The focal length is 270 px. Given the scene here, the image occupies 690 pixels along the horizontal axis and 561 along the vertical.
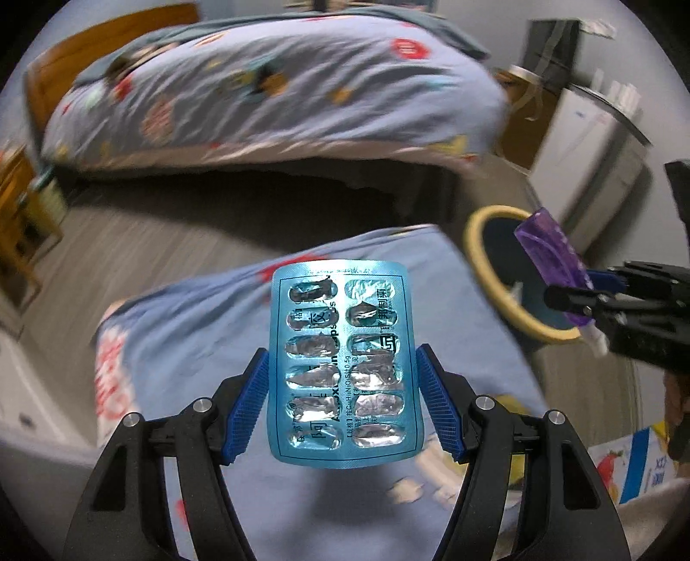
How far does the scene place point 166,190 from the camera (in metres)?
0.767

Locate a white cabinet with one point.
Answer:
(591,143)

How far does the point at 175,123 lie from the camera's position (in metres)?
0.494

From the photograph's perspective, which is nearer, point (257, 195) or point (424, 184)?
point (424, 184)

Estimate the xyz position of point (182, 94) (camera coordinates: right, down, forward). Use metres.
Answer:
(-0.416, -0.485, 0.449)

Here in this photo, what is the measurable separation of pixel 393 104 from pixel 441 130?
0.334 ft

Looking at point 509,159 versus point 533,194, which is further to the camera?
point 509,159

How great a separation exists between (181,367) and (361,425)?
237 millimetres

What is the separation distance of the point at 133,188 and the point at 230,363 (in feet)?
3.369

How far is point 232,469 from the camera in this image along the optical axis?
0.191 m

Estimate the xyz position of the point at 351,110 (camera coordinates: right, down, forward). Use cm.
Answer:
(1.2, -31.7, 40.8)

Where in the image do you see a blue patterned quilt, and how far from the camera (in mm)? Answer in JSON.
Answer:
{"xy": [181, 328], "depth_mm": 258}

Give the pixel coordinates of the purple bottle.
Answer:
(548,246)

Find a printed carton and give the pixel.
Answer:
(638, 466)

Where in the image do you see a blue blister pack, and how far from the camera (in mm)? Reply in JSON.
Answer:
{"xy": [341, 298], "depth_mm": 119}

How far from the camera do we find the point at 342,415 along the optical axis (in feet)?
0.320

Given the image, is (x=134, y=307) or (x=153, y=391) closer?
(x=153, y=391)

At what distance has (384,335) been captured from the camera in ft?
0.373

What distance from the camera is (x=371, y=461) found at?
9.0 centimetres

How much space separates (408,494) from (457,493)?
53 mm

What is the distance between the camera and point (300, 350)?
11.0 centimetres

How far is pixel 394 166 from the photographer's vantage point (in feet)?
1.665
